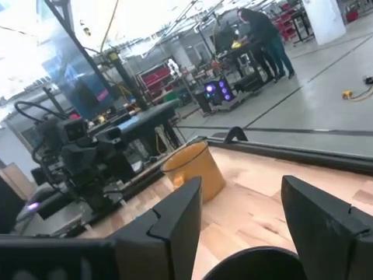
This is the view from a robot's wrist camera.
<question>The distance from the gripper fingertips to the black mug at (251, 265) is what?
[1] 3.3 centimeters
[2] 7.0 centimeters
[3] 14.5 centimeters
[4] 1.6 centimeters</question>
<answer>[3] 14.5 centimeters</answer>
